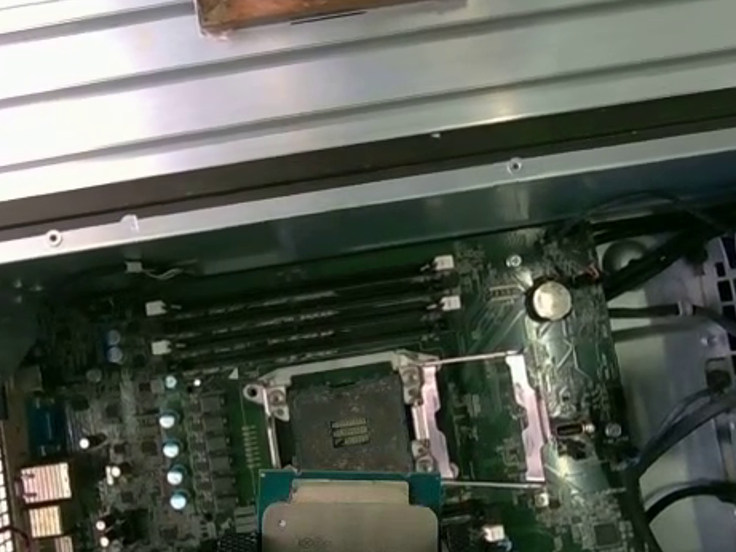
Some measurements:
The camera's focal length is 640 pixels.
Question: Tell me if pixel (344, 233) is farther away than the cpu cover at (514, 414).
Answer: no

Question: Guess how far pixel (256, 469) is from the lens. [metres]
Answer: 0.313

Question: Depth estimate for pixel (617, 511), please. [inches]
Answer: 13.0

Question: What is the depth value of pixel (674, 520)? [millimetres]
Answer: 344

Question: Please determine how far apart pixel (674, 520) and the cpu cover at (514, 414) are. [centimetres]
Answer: 10.6

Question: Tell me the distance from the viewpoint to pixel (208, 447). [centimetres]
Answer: 31.2

